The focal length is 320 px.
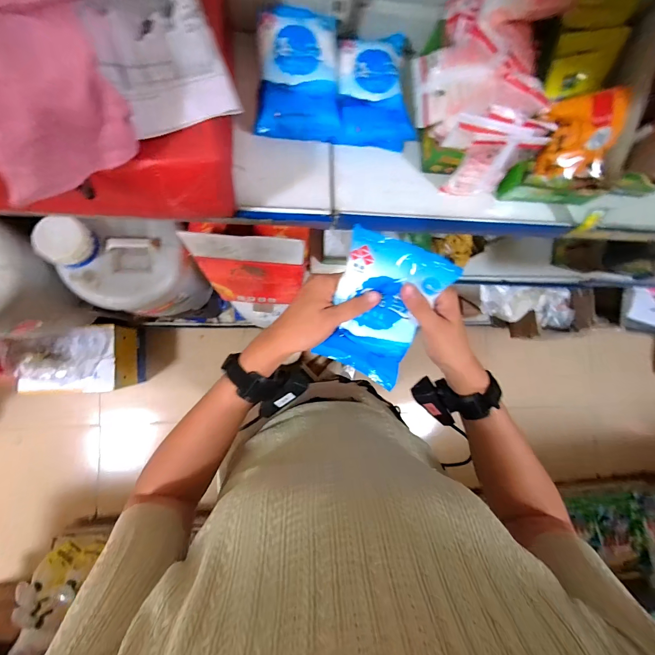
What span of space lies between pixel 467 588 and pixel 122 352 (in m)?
1.299

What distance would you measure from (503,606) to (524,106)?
0.525m

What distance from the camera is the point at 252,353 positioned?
0.368 m

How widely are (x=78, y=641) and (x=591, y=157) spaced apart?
79.4 cm

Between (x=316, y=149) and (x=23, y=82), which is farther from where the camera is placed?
(x=316, y=149)

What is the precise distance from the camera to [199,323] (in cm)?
130.2

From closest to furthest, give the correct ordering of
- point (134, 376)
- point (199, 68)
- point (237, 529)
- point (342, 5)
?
point (237, 529) → point (199, 68) → point (342, 5) → point (134, 376)

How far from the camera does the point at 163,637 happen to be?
0.182 m

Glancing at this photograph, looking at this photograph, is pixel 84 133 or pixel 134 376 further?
pixel 134 376

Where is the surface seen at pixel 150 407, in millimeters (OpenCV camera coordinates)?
(-787, 356, 1415)

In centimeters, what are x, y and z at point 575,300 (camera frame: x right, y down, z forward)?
(100.2, -10.9, 132.4)

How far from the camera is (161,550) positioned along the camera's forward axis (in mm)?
273

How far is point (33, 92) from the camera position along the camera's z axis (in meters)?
0.248

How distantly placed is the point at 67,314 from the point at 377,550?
99.7cm

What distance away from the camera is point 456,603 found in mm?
204

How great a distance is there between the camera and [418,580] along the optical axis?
0.214 metres

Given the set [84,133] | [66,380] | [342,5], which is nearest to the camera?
[84,133]

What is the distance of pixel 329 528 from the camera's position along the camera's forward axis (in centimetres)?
23.7

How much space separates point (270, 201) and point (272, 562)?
0.460m

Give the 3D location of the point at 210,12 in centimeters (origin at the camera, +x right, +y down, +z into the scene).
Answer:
(-13.6, -36.7, 37.8)

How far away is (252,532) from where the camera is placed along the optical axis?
0.749 feet

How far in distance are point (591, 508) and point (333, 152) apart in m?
2.007

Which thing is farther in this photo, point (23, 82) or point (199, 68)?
point (199, 68)
